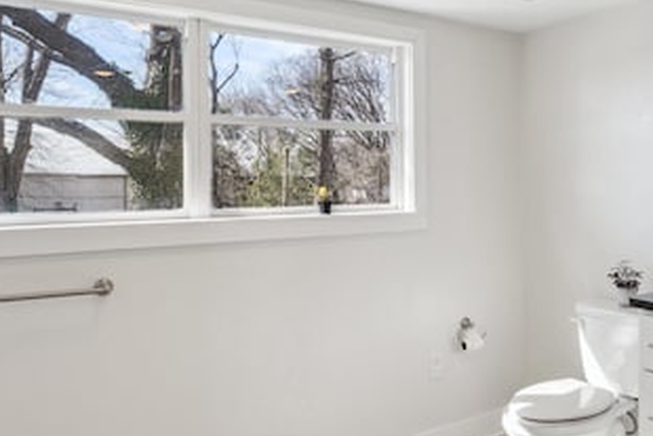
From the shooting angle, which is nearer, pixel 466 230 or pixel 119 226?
pixel 119 226

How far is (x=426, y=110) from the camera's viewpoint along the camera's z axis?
295 cm

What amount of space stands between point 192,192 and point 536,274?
179 cm

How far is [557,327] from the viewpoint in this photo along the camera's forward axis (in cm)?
306

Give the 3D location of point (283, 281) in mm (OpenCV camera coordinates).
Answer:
(-162, 261, 2682)

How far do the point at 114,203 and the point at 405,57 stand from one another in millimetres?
1441

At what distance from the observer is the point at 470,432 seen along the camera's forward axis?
314 cm

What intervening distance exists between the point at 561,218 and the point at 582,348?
26.8 inches

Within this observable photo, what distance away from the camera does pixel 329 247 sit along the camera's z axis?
2774 mm

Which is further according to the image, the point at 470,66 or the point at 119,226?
the point at 470,66

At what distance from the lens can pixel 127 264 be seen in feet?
7.94

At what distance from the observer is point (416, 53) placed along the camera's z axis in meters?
2.91

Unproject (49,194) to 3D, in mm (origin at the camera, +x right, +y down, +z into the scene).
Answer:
(-962, -89, 2426)

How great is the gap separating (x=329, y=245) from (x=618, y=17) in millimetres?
1675

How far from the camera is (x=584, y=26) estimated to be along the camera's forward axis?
9.19 feet

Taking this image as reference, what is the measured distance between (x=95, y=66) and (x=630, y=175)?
2.25 metres

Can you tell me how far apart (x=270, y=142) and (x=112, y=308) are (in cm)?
90

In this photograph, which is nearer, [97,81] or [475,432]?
[97,81]

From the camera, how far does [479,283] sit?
315 centimetres

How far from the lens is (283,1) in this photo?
8.64 ft

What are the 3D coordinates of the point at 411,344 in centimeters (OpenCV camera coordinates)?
(42, 60, 297)
